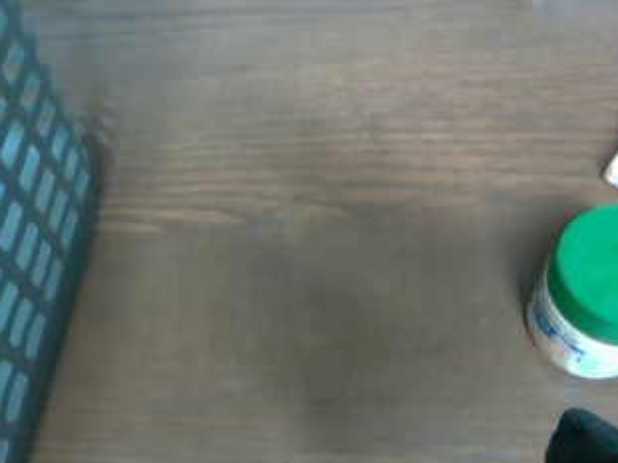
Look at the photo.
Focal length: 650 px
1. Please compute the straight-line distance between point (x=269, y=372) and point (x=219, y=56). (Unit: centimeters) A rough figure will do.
Somewhere around 27 cm.
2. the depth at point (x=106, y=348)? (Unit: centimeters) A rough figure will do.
Maybe 42 cm.
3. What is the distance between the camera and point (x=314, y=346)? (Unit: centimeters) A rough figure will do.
It's 40 cm away.
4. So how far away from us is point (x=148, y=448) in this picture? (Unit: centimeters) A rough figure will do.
Approximately 38 cm.
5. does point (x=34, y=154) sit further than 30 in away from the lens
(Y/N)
N
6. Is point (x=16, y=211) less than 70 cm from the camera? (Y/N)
Y
